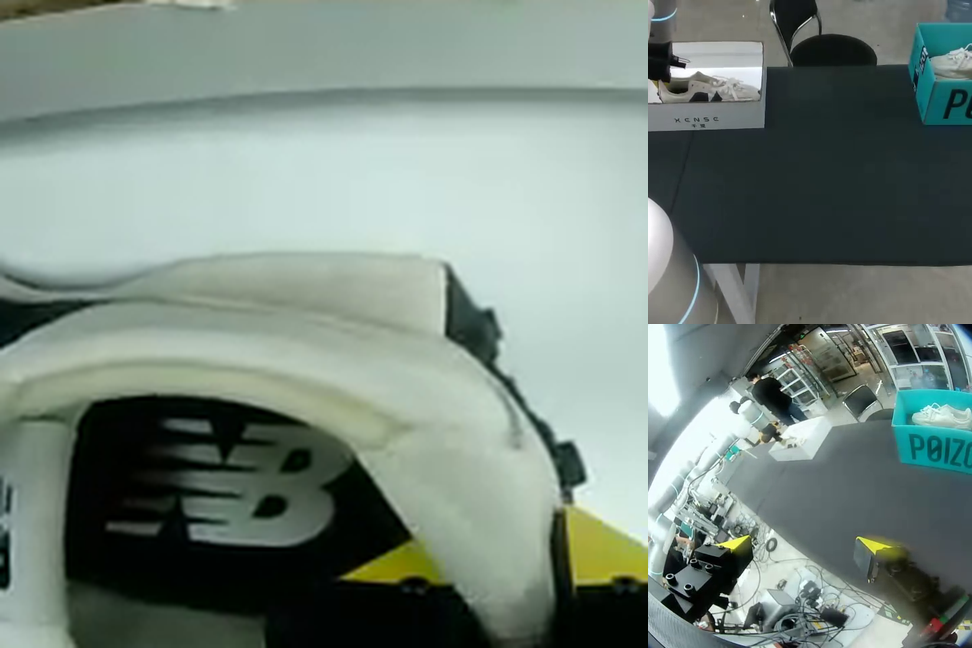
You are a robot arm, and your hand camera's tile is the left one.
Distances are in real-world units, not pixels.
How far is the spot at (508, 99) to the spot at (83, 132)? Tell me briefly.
Somewhere around 4.3 inches.

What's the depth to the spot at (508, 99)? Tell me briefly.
It's roughly 6.5 inches from the lens.

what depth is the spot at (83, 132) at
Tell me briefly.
That's 6.2 inches.

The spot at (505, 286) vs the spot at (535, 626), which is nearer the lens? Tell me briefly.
It's the spot at (535, 626).

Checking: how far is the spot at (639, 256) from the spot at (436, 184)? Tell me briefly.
Estimated: 2.3 inches.

